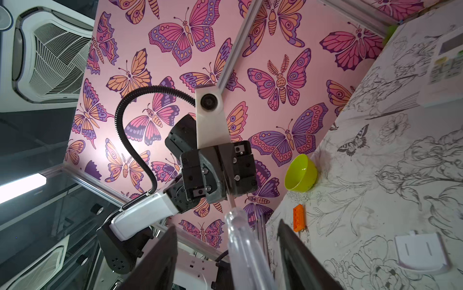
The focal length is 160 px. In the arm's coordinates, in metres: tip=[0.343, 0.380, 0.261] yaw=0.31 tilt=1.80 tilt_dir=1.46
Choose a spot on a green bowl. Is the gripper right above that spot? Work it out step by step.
Green bowl: at (304, 179)
Where the gripper would land: (227, 235)
Offset right in the picture ~ 0.066 m
Offset up in the picture ~ 0.344 m
Picture right, in the arm's axes = (cos(yaw), sin(yaw)) = (cos(0.31), sin(0.31)) = (0.952, 0.305)
Picture up, in the arm's axes = (-sin(yaw), cos(yaw)) = (-0.305, 0.952)
Move = offset right * picture right + offset up * picture up = 0.066 * (0.952, 0.305) + 0.344 * (-0.305, 0.952) = (-0.042, 0.348) m
Goal = tip + move = (0.343, 0.380) + (-0.042, 0.348) = (0.301, 0.728) m
Length of the move = sqrt((-0.042)**2 + 0.348**2) = 0.351 m
Lined up (within 0.02 m)? 0.351 >= 0.02, so no
